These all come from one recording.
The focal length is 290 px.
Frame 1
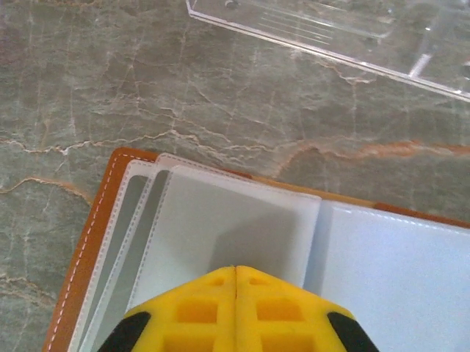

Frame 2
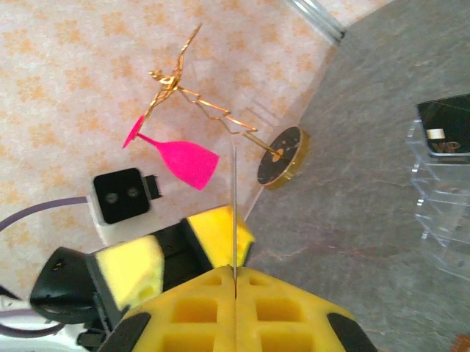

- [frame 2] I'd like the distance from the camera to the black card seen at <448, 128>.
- About 8.8 inches.
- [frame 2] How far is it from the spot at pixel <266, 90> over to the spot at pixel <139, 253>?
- About 26.2 inches apart.
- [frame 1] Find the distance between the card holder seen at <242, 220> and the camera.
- About 4.0 inches from the camera.
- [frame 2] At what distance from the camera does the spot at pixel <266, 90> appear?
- I'd estimate 29.6 inches.
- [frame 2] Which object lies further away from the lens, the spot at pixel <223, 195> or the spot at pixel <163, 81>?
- Probably the spot at pixel <223, 195>.
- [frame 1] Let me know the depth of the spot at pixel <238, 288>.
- 2.9 inches or so.
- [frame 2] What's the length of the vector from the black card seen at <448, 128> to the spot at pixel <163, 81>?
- Around 18.2 inches.
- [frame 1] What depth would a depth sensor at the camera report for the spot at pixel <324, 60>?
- That's 4.6 inches.
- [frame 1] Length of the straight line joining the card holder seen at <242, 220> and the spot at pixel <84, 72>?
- 4.0 inches or so.
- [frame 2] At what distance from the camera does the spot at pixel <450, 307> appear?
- Somewhere near 9.6 inches.
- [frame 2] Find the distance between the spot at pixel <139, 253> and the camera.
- Roughly 6.1 inches from the viewpoint.
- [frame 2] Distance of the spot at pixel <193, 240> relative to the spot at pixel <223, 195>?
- ~20.3 inches
